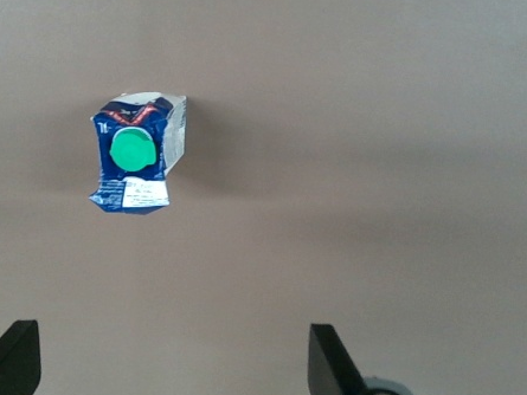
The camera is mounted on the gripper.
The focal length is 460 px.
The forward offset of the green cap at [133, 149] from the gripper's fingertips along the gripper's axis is 19 centimetres.
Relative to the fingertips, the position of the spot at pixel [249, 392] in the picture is lower.
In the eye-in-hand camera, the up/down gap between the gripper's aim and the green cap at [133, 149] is 5 centimetres up.
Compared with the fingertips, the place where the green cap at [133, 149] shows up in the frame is higher.
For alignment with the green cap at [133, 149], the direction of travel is left.
